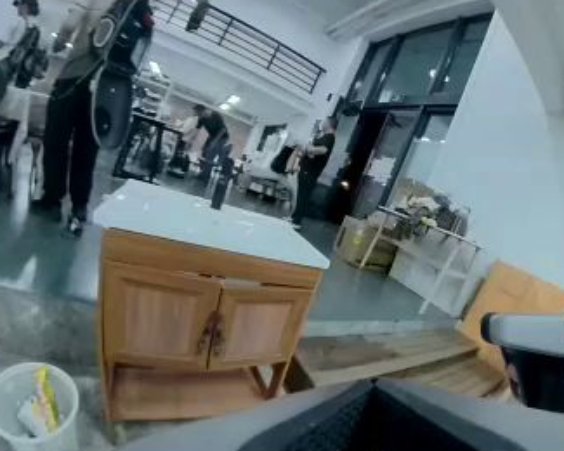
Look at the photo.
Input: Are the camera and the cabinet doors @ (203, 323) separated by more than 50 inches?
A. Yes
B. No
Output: B. No
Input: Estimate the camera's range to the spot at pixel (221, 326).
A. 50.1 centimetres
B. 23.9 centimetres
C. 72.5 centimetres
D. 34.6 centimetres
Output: C. 72.5 centimetres
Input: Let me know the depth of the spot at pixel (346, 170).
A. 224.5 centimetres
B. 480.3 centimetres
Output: B. 480.3 centimetres
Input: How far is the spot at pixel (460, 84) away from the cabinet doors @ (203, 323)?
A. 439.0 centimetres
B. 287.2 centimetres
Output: A. 439.0 centimetres
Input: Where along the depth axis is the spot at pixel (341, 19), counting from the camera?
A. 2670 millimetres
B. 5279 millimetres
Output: B. 5279 millimetres
